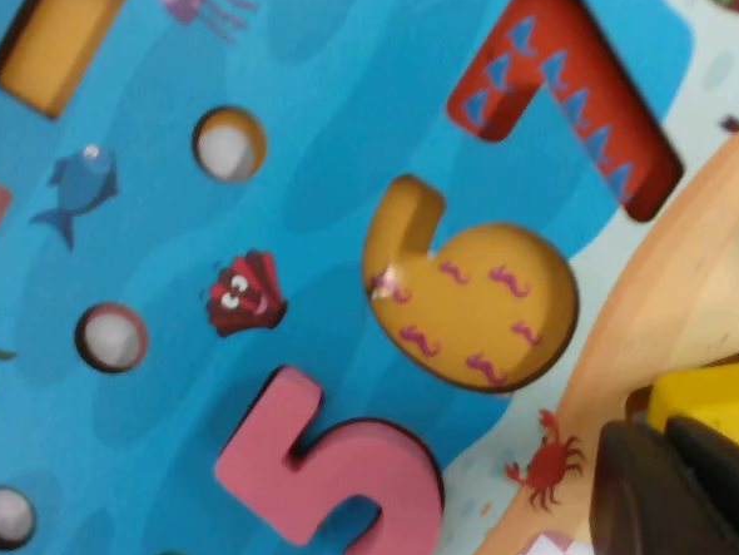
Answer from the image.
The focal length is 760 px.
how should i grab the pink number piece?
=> Grip its opposite side edges, lift straight up.
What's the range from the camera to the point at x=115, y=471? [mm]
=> ~141 millimetres
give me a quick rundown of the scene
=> A sea-themed number puzzle board fills the view, with a blue water area and a sandy area at the right. Number shapes and round holes are spread over it, along with printed sea creatures like a fish, a shell and a crab. A dark gripper is next to a yellow piece at the right edge.
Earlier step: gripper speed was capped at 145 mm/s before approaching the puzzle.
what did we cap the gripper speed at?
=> 145 mm/s
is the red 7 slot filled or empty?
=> The red 7 slot is empty.
